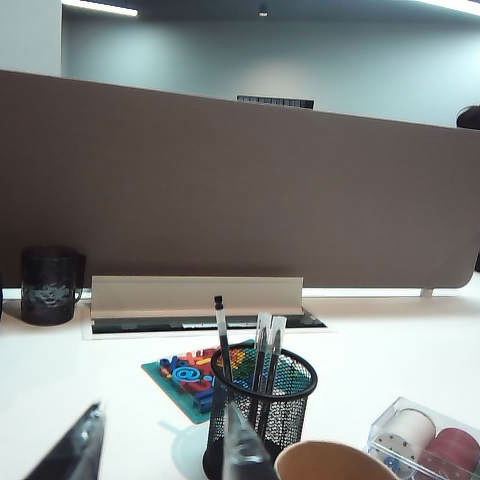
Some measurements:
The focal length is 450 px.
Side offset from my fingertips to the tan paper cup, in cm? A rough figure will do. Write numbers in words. seven centimetres right
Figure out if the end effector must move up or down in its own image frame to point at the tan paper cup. down
